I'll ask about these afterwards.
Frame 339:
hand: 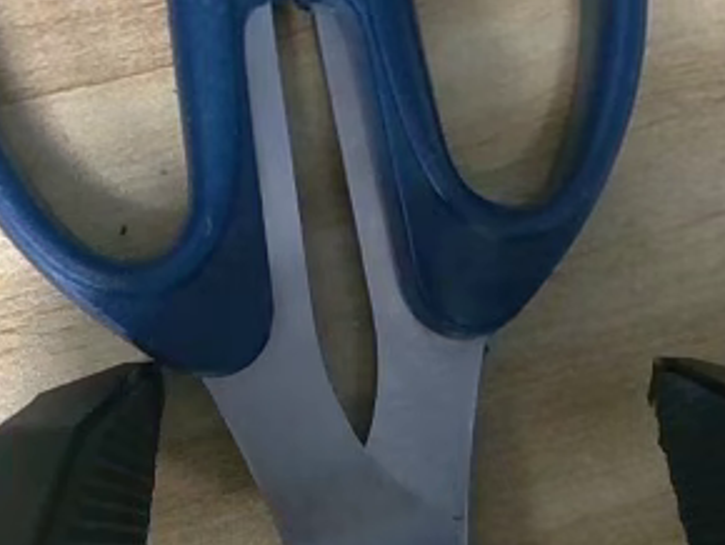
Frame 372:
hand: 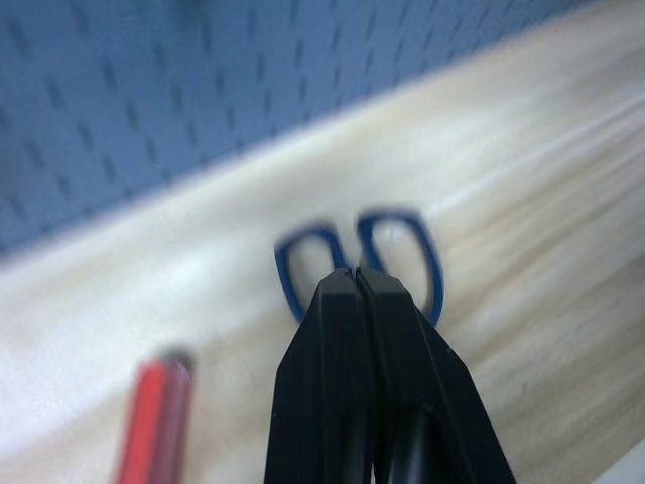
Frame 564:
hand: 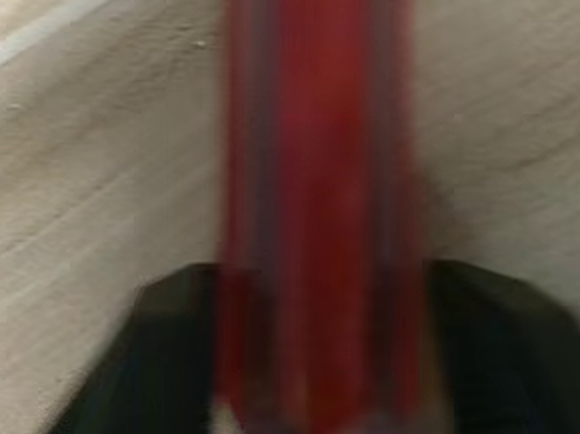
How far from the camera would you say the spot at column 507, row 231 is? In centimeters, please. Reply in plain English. Somewhere near 10.6cm.
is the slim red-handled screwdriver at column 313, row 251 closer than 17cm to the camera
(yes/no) yes
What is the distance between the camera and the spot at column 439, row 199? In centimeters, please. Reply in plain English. 10.6cm from the camera.
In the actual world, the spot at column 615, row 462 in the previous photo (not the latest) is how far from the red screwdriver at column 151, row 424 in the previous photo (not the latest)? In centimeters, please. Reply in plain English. ~19.8cm
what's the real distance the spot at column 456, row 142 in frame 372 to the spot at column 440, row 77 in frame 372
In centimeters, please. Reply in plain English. About 6.2cm apart.
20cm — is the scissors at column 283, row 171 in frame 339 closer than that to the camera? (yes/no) yes
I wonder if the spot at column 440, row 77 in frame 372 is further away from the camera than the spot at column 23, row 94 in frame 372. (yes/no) yes
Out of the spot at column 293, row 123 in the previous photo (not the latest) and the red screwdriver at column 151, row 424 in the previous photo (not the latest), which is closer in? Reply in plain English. The red screwdriver at column 151, row 424 in the previous photo (not the latest) is closer to the camera.
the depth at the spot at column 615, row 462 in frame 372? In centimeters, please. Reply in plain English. 16.6cm.
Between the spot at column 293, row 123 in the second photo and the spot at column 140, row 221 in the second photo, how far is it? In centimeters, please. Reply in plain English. 11.5cm
